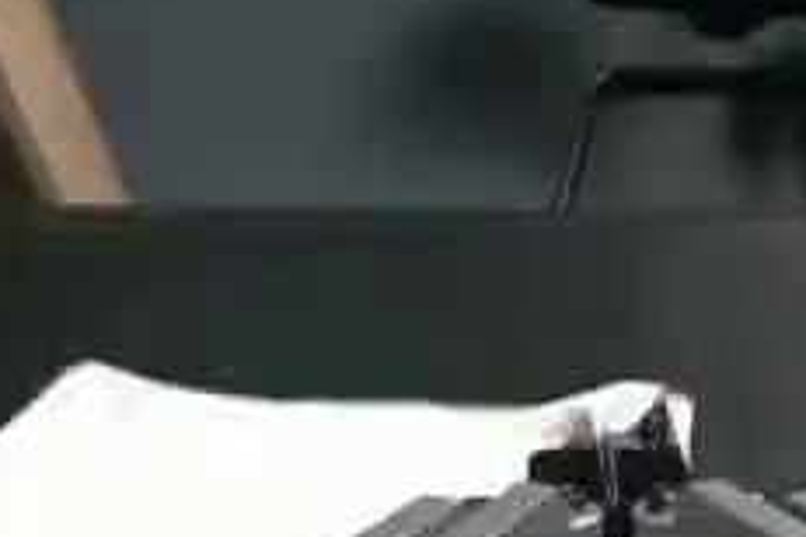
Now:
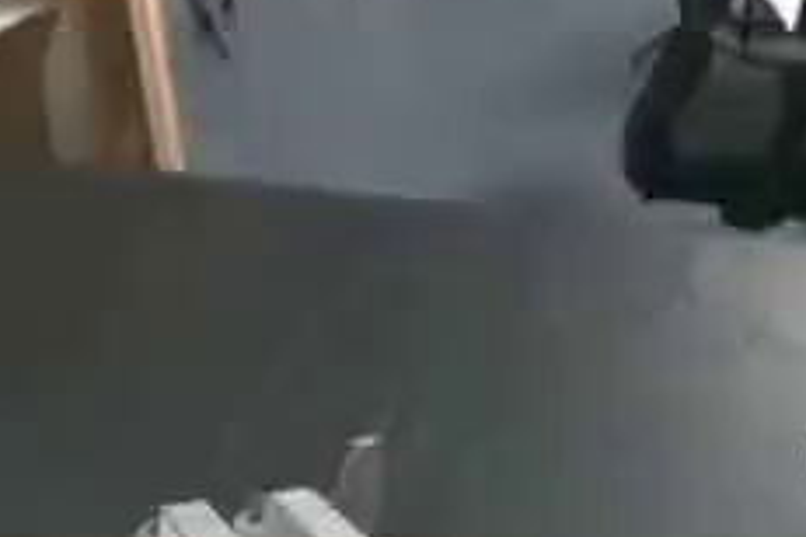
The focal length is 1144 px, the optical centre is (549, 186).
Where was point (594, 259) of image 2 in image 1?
[475, 314]
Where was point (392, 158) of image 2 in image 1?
out of view
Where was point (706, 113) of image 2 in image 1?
out of view
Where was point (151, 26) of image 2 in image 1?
out of view
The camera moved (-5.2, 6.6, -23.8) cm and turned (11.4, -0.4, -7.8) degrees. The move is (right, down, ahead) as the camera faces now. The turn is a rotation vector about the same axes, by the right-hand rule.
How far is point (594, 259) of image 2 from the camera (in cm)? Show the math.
Match in image 1: (475, 314)
Lens distortion: small
With the camera's turn undone = (475, 314) rotated by (-11.4, 0.4, 7.8) degrees = (447, 541)
Parallax in y = 541 - 259 = 282 px
Pixels from centre = 541 - 186 = 355 px
Depth = (focal length · move down - pixels from centre · move ahead) / parallax = (1144 · 6.6 - 355 · (-23.8)) / 282 = (7550.4 - (-8449)) / 282 = 15999.4 / 282 = 56.7 cm
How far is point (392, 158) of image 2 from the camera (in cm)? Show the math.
Match in image 1: out of view, so can't triangulate
Estimated depth ≈ 271.3 cm
